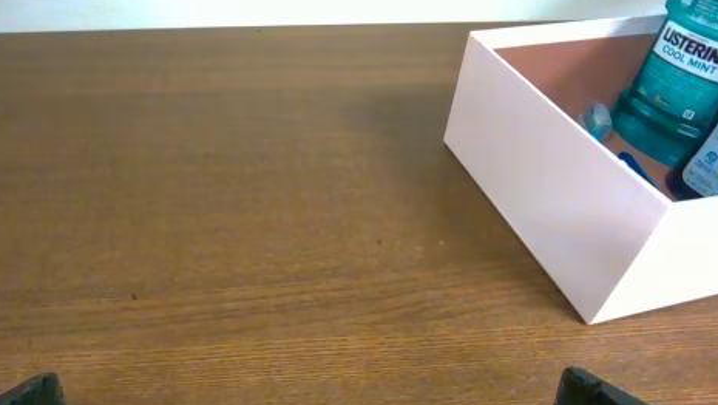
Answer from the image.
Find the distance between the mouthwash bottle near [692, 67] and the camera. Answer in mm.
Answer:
383
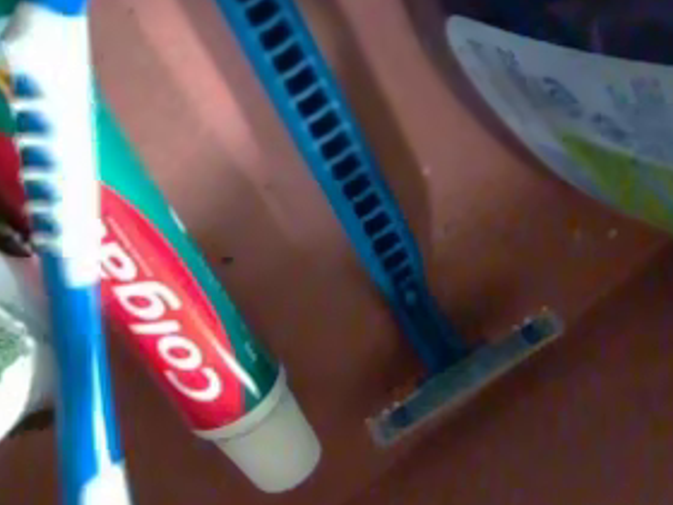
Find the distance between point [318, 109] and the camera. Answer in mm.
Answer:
145
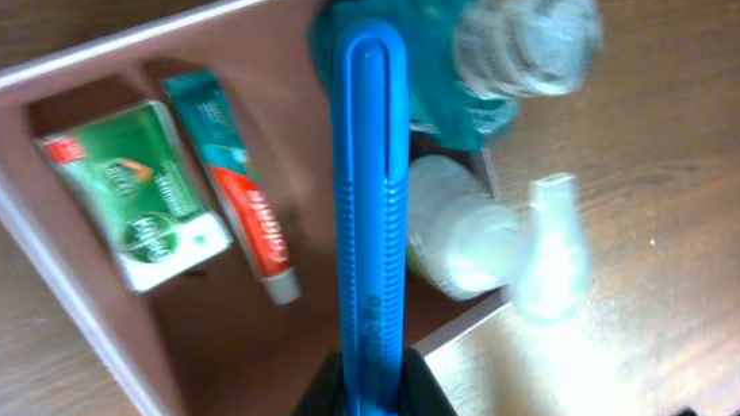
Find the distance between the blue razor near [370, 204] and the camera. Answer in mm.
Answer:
63
